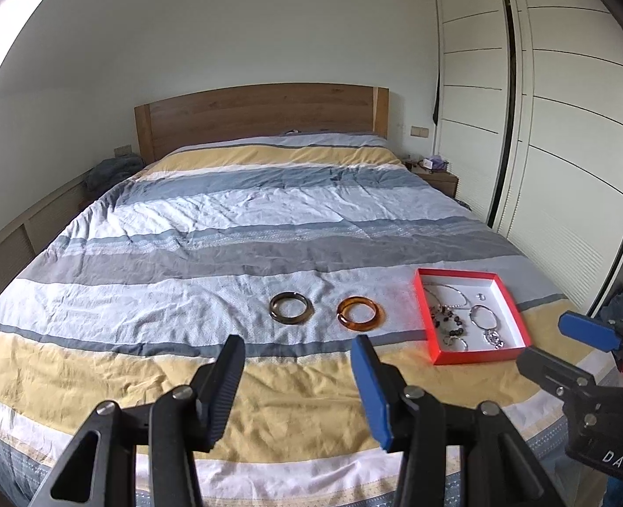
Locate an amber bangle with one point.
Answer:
[359, 311]

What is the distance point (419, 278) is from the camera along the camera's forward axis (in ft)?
1.600

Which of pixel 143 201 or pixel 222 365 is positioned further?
pixel 143 201

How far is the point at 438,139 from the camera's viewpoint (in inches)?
77.00

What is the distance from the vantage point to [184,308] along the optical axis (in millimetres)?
452

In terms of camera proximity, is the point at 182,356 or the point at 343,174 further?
the point at 343,174

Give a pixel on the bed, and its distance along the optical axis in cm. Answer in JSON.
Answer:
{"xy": [258, 221], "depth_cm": 79.6}

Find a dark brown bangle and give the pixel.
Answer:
(291, 308)

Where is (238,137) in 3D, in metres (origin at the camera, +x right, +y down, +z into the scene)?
(-0.501, -0.826, 1.727)

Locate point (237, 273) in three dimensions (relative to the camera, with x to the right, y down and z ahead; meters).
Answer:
(-0.156, 0.041, 0.553)

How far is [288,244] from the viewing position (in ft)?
2.193

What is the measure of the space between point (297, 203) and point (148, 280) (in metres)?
0.550

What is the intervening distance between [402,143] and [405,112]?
272 millimetres

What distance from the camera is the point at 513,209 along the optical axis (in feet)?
4.198

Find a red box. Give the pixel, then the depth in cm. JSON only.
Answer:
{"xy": [432, 339], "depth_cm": 38.9}

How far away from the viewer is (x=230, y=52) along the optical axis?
1441 millimetres

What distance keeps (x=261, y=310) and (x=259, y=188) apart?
693 millimetres

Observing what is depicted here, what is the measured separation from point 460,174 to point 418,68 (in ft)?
3.012

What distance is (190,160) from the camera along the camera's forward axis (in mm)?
1385

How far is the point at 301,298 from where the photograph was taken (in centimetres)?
49.6

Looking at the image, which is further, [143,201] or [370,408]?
[143,201]

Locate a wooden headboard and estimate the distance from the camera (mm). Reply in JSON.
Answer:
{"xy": [258, 111], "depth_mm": 1664}
